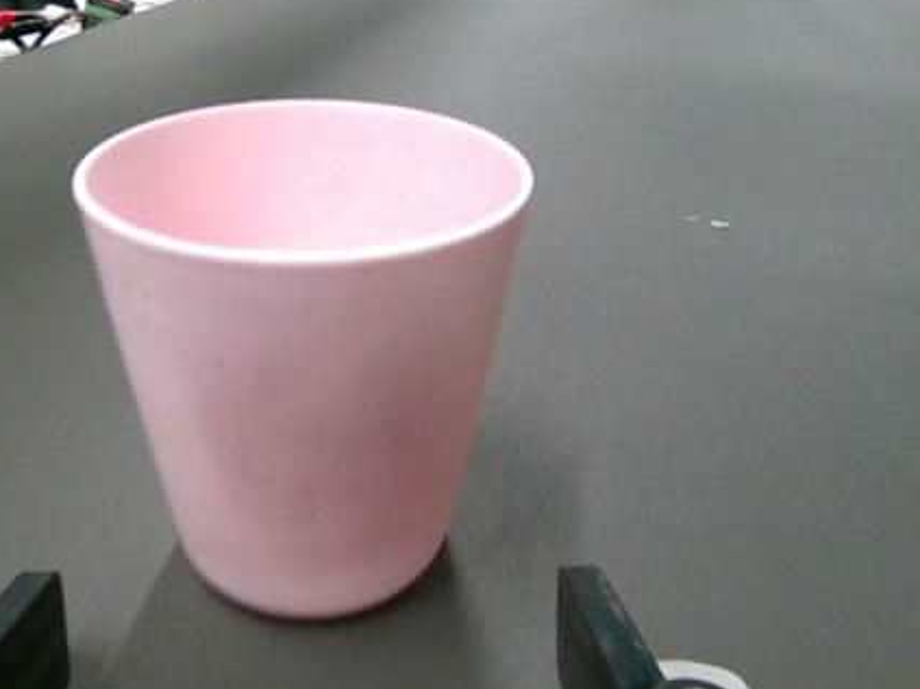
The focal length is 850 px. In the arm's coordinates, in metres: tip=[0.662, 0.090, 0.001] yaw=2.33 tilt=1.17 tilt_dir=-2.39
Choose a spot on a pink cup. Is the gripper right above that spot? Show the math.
Pink cup: pixel (303, 259)
Where the gripper would land: (317, 625)
Offset right in the image ~ 0.003 m
Offset up in the image ~ -0.016 m (measured in the arm's xy plane; from this camera angle, the point appears above the landing spot)
Image right, in the arm's axes = (cos(yaw), sin(yaw)) = (cos(2.33), sin(2.33)) = (-0.688, 0.725)
Image up, in the arm's axes = (-sin(yaw), cos(yaw)) = (-0.725, -0.688)
Move = offset right * image right + offset up * image up = 0.003 * (-0.688, 0.725) + (-0.016) * (-0.725, -0.688) = (0.010, 0.013) m
New position = tip + move = (0.662, 0.090) + (0.010, 0.013) = (0.672, 0.103) m
Distance to move = sqrt(0.010**2 + 0.013**2) = 0.016 m
Lined up (within 0.02 m)? 0.016 < 0.02, so yes
